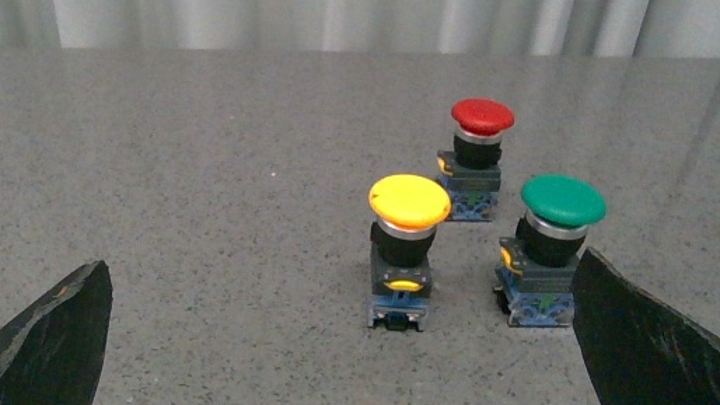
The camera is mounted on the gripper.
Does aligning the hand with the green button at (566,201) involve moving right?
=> Yes.
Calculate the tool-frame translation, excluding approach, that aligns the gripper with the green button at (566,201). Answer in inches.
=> 5.0 in to the right, 3.2 in down.
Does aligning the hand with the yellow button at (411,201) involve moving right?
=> Yes.
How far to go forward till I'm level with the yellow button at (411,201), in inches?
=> Approx. 5.6 in.
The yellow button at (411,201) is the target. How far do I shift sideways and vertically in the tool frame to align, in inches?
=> 2.1 in to the right, 3.2 in down.
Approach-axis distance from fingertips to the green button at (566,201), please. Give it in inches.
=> Approx. 5.6 in.
